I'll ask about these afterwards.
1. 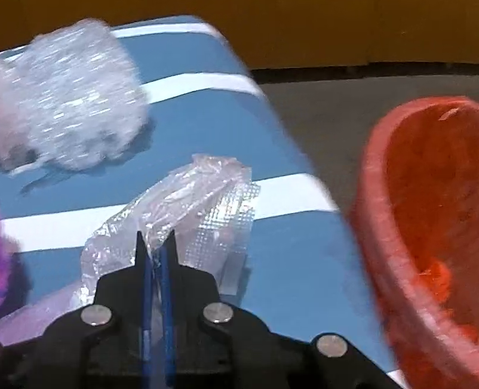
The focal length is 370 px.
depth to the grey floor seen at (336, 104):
115 cm
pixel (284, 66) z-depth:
118 cm
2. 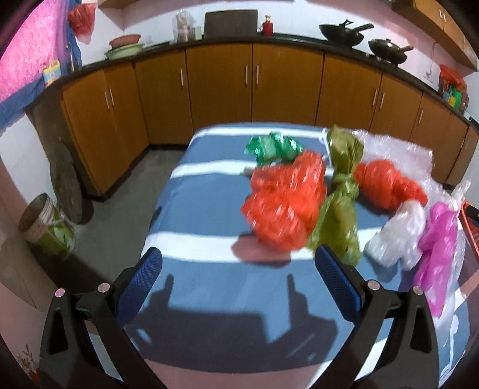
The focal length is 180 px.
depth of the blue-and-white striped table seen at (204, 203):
22 cm
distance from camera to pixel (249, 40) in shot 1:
107 cm
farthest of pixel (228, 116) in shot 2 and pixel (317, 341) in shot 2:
pixel (228, 116) in shot 2
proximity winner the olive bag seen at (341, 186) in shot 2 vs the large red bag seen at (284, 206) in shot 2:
the large red bag
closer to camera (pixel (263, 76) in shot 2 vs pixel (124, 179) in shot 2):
pixel (263, 76) in shot 2
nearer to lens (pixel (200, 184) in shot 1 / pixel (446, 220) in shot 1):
pixel (200, 184) in shot 1
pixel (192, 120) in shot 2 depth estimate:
108 cm
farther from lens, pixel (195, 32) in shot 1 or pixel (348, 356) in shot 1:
pixel (195, 32) in shot 1
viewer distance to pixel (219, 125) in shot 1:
26 cm
